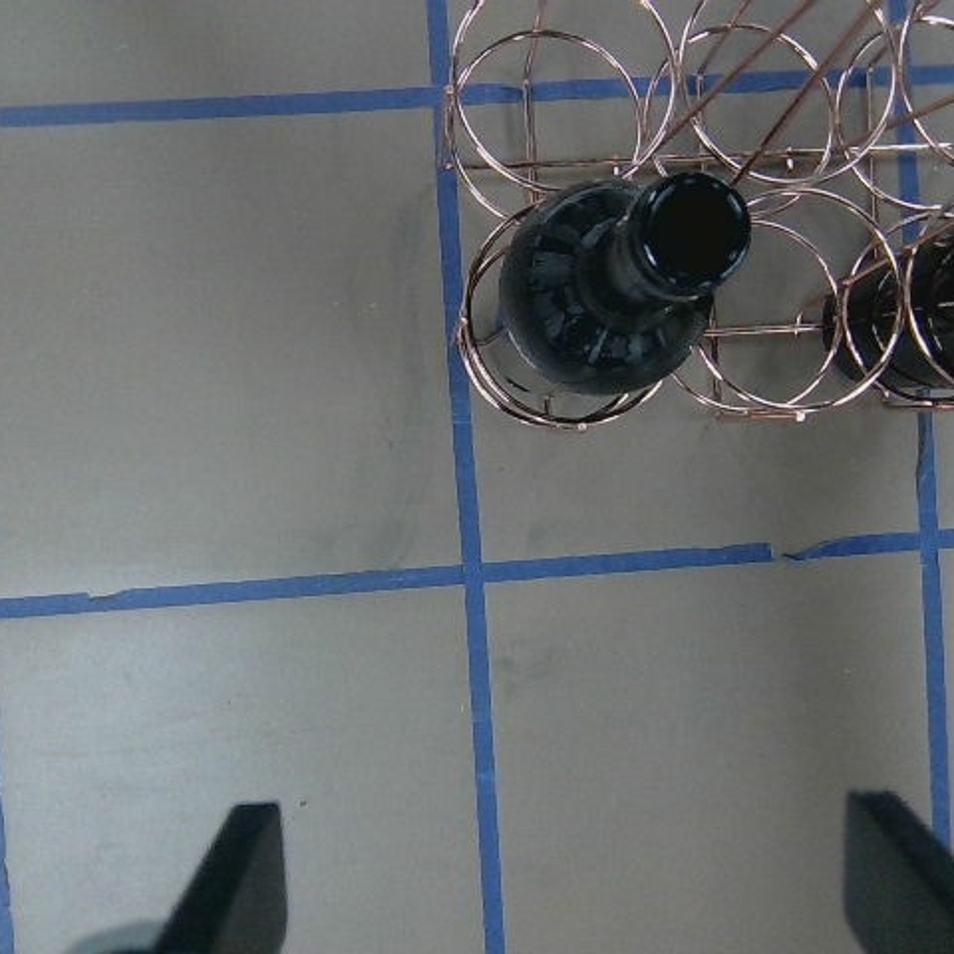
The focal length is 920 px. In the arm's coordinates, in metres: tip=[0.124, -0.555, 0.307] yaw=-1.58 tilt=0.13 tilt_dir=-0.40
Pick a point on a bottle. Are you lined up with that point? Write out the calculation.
Bottle: pixel (601, 287)
Where the gripper would land: (486, 610)
Offset right in the image ≈ 0.026 m
Offset up in the image ≈ 0.116 m
Image right, in the arm's axes = (cos(yaw), sin(yaw)) = (cos(-1.58), sin(-1.58)) = (-0.009, -1.000)
Image up, in the arm's axes = (-sin(yaw), cos(yaw)) = (1.000, -0.009)
Move = offset right × image right + offset up × image up = 0.026 × (-0.009, -1.000) + 0.116 × (1.000, -0.009) = (0.116, -0.027) m
Goal = tip + move = (0.124, -0.555) + (0.116, -0.027) = (0.240, -0.582) m
Length of the move = √(0.116² + (-0.027)²) = 0.119 m
Lined up (within 0.02 m)? 0.119 ≥ 0.02, so no
